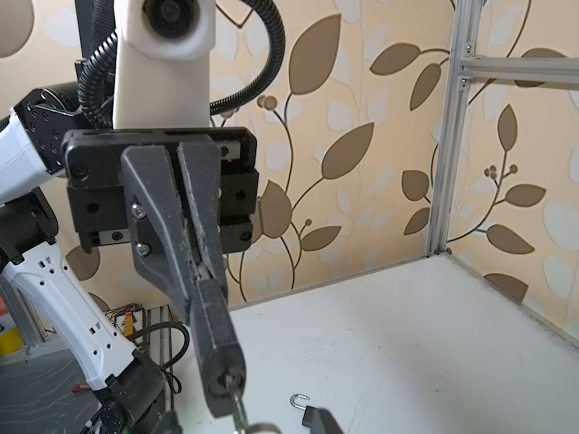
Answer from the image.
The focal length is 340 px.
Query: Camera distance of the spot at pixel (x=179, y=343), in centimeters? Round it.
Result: 69 cm
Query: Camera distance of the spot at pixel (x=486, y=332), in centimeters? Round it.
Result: 69 cm
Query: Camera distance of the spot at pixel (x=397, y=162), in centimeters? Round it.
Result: 87 cm
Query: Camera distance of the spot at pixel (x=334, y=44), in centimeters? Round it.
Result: 72 cm
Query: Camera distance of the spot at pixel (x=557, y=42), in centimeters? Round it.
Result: 64 cm
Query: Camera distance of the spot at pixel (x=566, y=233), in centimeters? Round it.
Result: 68 cm
